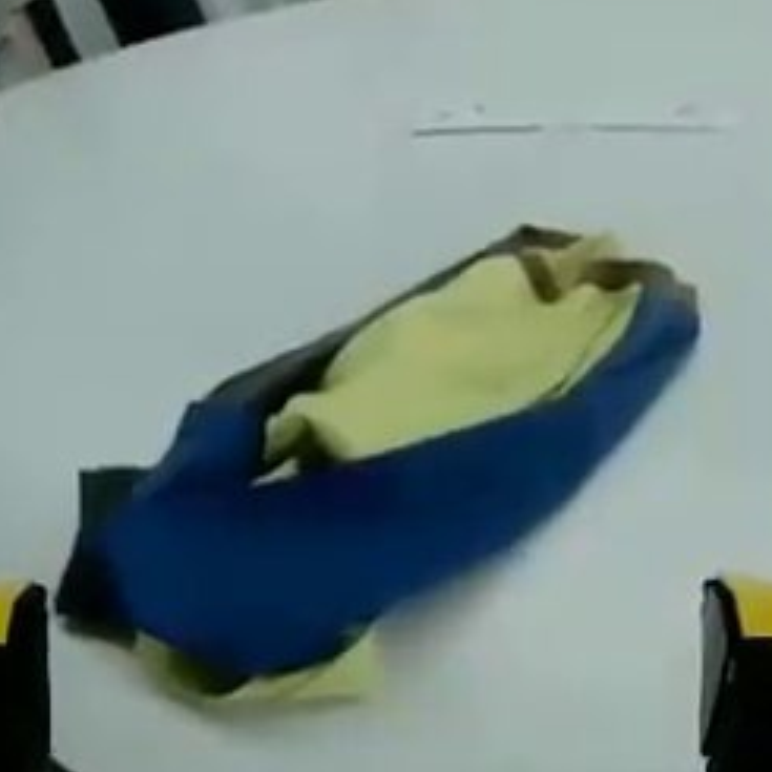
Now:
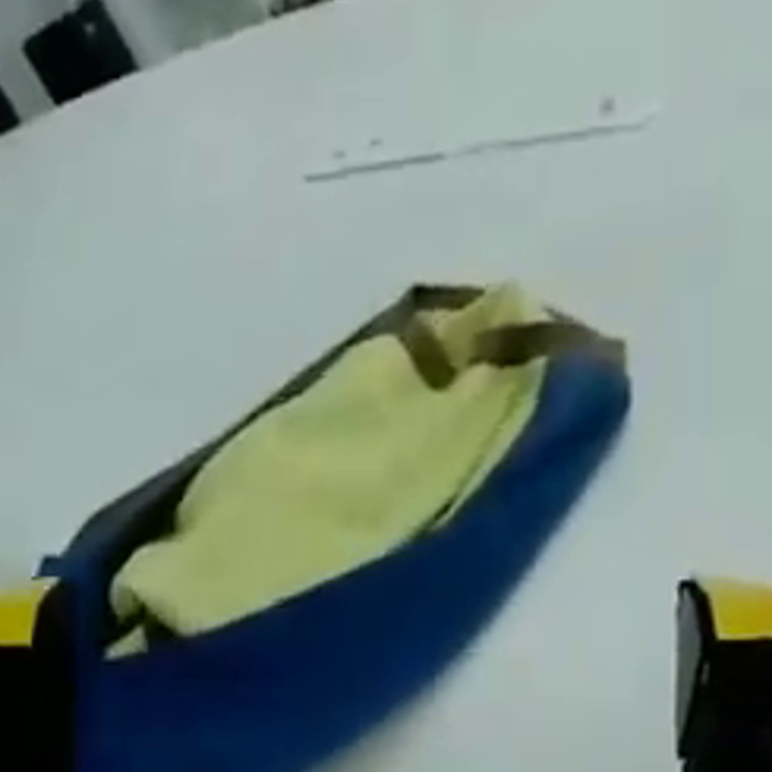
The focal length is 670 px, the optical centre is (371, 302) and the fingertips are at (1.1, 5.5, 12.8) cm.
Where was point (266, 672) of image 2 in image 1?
[395, 505]
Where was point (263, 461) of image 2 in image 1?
[410, 336]
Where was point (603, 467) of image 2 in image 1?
[679, 378]
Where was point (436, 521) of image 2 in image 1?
[552, 394]
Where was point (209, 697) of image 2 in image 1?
[339, 526]
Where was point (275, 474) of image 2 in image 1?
[420, 346]
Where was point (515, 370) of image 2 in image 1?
[614, 293]
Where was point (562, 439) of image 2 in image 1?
[648, 351]
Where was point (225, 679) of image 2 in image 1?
[355, 510]
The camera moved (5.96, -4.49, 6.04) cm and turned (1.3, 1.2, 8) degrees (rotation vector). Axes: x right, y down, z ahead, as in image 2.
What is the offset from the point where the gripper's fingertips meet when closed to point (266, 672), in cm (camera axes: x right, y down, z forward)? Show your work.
In image 1: (395, 505)
Lens distortion: too large to triangulate
Estimated depth ≈ 20.9 cm
Right of the camera ≈ -3.7 cm
Down from the camera ≈ 13.1 cm
From the fingertips = (right, down, depth) - fingertips = (-3.7, 13.1, 20.9) - (1.1, 5.5, 12.8) = (-4.8, 7.6, 8.1) cm
Between the fingers? no
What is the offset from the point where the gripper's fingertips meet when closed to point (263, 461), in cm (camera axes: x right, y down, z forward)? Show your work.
In image 1: (410, 336)
Lens distortion: small
Without the rotation = (410, 336) rotated by (-1.3, -1.2, -8) degrees = (401, 346)
Parallax in x = 401 - 263 = 138 px
Pixels from centre = 401 - 371 = 30 px
Depth = (focal length * move right - pixels from centre * move ahead) / parallax = (670 * 5.96 - 30 * 6.04) / 138 = (3993.2 - 181.2) / 138 = 3812 / 138 = 27.6 cm
Right of the camera ≈ -4.6 cm
Down from the camera ≈ 6.8 cm
From the fingertips = (right, down, depth) - fingertips = (-4.6, 6.8, 27.6) - (1.1, 5.5, 12.8) = (-5.7, 1.3, 14.8) cm
Between the fingers? no
